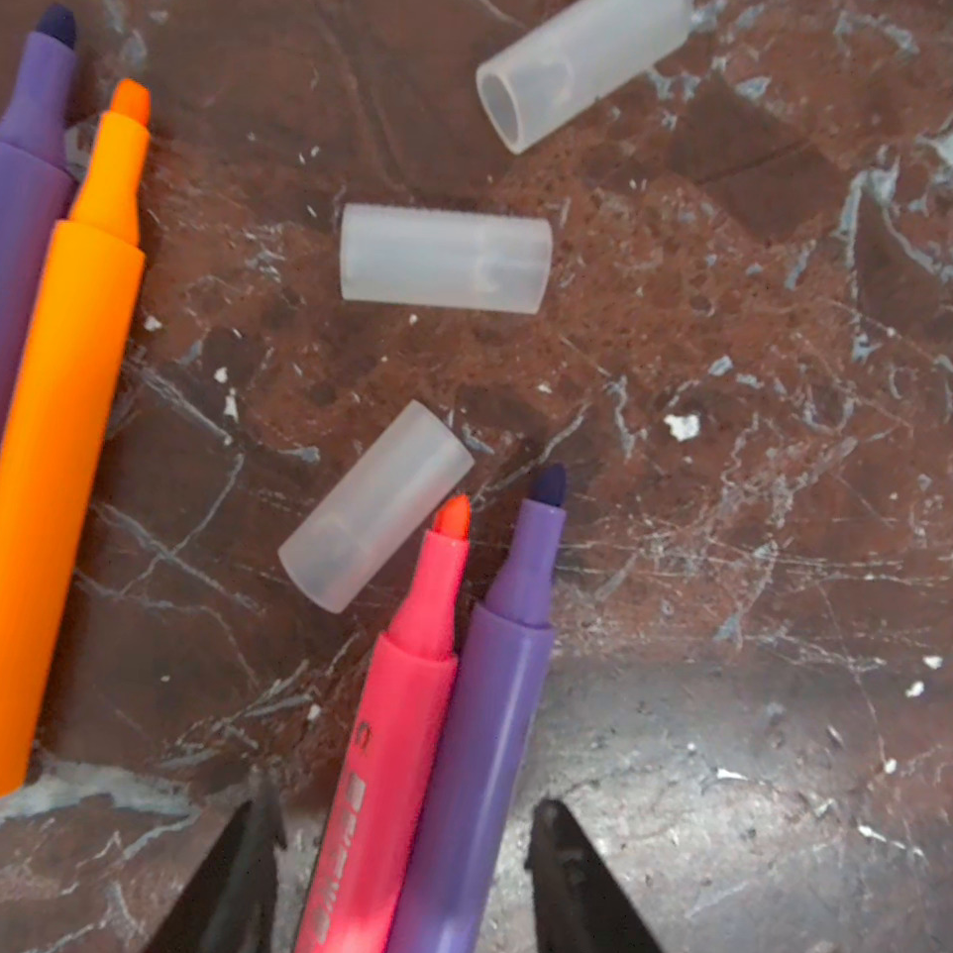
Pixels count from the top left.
After mirroring the image horizontally, which of the two has the smaller x coordinate, the orange pen at pixel x=43, y=445 or the pink pen at pixel x=402, y=692?

the pink pen

If the photo is rotated 180 degrees, on which side of the orange pen at pixel x=43, y=445 does the purple pen at pixel x=493, y=724 appear, left or right?

left

Reading the picture as a north-up map, is the orange pen at pixel x=43, y=445 further south than the pink pen at pixel x=402, y=692?

no

